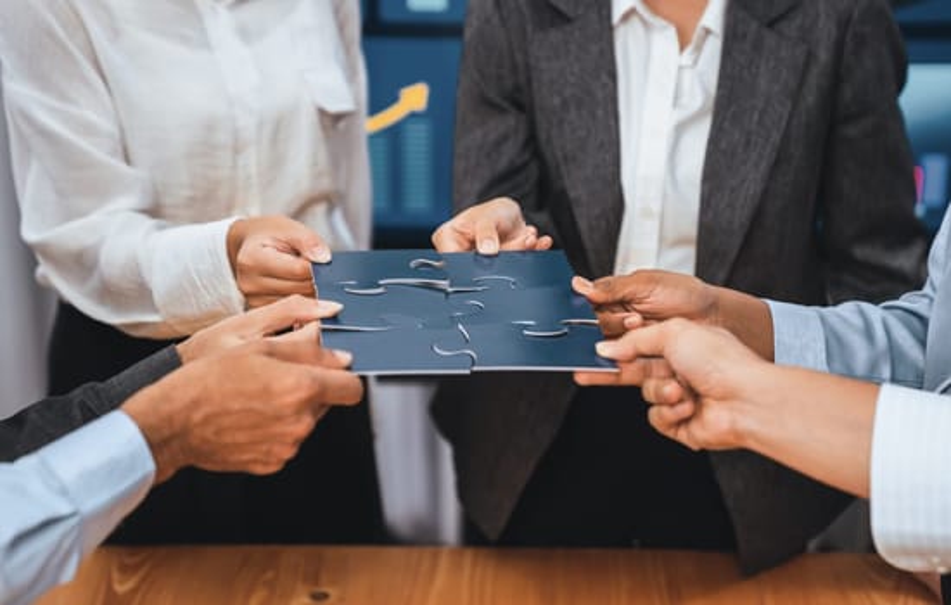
Q: i wonder if the shirt cuff at (102, 472) is wider than 4.6 inches
Write 1 for yes and 0 for no.
A: 0
